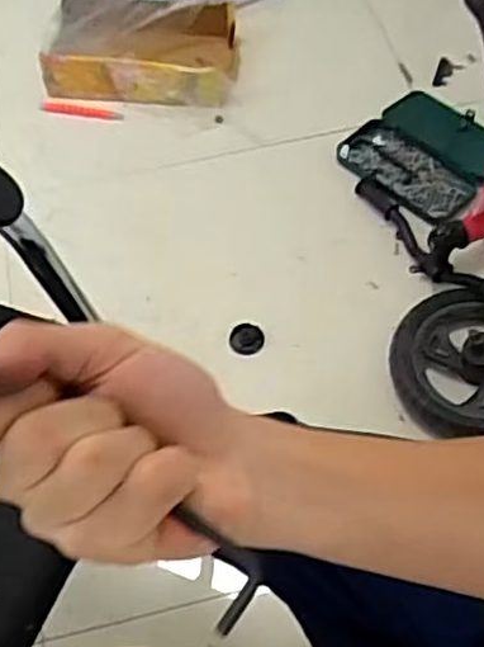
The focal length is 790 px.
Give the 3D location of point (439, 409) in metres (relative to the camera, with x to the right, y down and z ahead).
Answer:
(0.283, 0.123, 1.121)

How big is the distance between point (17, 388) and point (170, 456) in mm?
54

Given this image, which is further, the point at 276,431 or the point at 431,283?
the point at 431,283

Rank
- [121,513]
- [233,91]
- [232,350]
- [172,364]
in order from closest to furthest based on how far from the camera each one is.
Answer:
[121,513]
[172,364]
[232,350]
[233,91]

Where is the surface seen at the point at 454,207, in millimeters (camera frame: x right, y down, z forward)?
(365, -198, 1364)

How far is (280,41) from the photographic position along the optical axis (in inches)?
65.42

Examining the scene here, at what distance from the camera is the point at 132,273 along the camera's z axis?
1320 mm

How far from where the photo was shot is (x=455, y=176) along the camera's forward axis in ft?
4.54

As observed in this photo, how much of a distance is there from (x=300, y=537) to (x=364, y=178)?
1.16m

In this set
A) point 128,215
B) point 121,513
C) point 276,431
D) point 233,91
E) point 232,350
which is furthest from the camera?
point 233,91

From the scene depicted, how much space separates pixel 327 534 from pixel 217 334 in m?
0.95

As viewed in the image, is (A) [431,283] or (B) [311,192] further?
(B) [311,192]

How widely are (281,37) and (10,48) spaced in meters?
0.57

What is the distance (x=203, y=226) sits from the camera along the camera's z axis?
1.38 m

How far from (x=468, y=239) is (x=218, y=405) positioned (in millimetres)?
1028

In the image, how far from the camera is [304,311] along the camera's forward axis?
1.29 meters

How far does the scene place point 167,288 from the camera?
130.2cm

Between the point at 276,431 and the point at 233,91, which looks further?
the point at 233,91

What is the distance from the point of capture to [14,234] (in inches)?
26.78

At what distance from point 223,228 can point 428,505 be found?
3.507 ft

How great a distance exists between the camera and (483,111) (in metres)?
1.44

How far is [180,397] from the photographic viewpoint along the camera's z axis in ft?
0.96

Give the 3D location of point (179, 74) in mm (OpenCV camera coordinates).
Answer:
(-113, -456, 1519)
